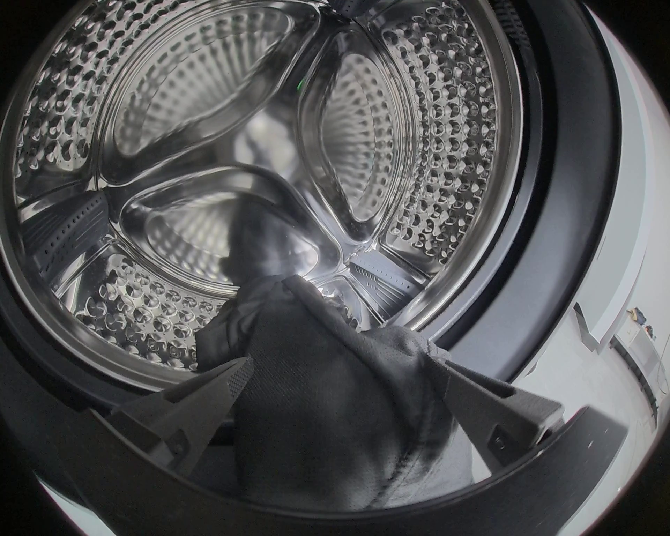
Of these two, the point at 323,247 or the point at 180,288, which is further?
the point at 323,247

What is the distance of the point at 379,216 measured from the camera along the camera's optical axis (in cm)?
34.2

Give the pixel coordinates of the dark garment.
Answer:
(335,412)

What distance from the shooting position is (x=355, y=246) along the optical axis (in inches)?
13.73

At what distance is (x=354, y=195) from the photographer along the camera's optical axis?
31.2cm

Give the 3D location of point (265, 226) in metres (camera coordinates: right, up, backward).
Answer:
(-0.114, 0.067, -0.284)

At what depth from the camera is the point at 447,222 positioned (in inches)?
9.46

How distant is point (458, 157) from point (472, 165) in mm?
26

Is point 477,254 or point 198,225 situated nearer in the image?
point 477,254

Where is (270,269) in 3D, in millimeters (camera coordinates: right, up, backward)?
(-120, -4, -325)

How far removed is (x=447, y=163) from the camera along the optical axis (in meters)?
0.223

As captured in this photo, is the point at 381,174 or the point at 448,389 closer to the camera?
the point at 448,389

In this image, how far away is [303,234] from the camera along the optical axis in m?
0.310

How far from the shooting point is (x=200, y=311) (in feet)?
0.757

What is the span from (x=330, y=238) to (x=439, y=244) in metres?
0.185

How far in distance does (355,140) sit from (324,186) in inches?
4.26

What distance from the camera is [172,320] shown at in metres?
0.184

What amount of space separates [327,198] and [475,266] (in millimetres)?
229
